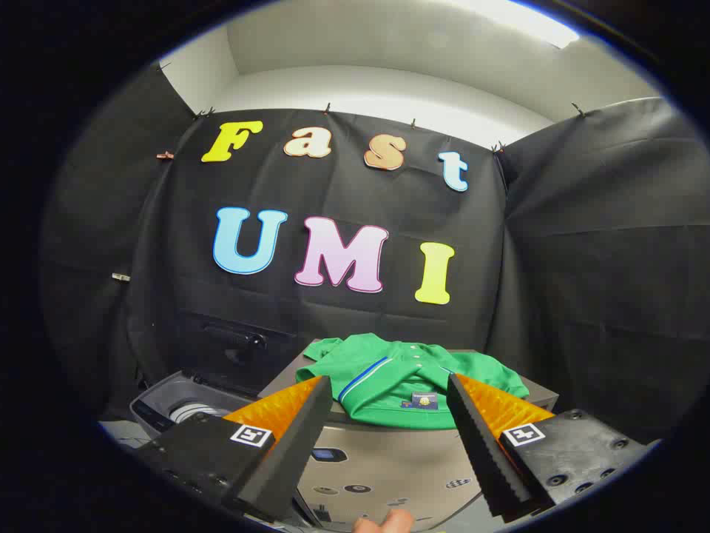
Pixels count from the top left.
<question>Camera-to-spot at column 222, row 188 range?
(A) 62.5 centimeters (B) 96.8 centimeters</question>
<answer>(B)</answer>
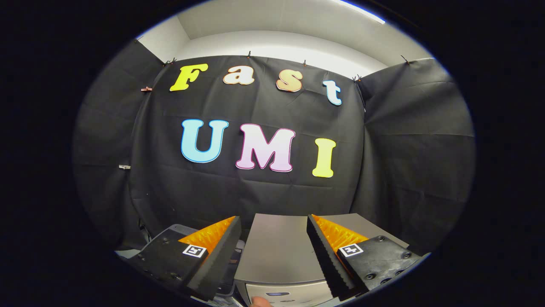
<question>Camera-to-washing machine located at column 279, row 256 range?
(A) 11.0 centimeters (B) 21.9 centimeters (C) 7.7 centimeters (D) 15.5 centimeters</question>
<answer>(B)</answer>
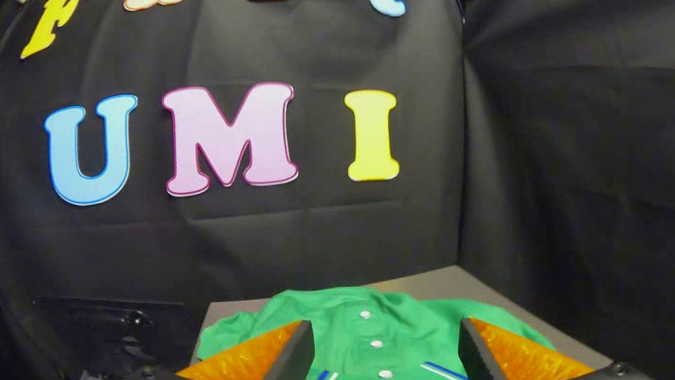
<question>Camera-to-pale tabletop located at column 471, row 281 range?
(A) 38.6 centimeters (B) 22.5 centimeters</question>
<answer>(A)</answer>
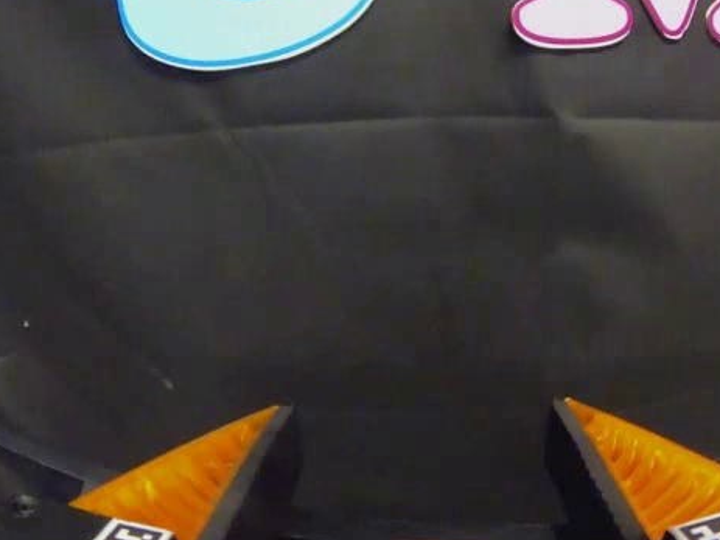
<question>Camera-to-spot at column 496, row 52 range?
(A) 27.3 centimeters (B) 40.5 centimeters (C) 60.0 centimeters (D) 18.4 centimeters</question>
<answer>(B)</answer>
